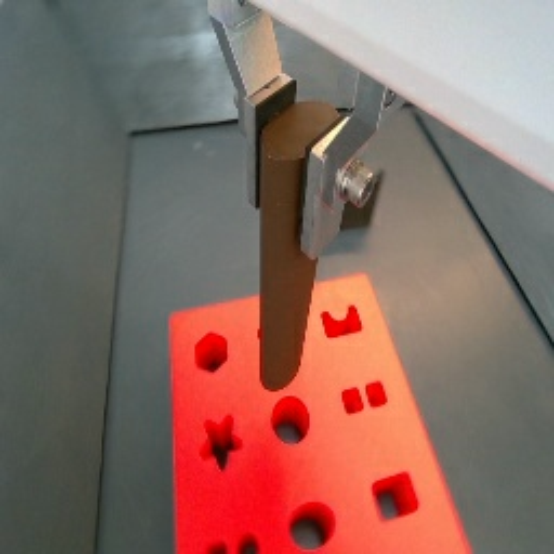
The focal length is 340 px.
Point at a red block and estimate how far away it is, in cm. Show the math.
Pixel: (423, 433)
Edges: (174, 422), (418, 414)
Size in pixels = √((418 − 174)² + (422 − 414)²) = 244 px
Physical size ≈ 22.8 cm
Depth = focal length × physical size / size in pixels = 340 × 22.8 / 244 = 31.8 cm
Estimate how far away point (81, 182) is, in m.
0.45
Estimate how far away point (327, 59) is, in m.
0.61
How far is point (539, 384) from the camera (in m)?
0.39
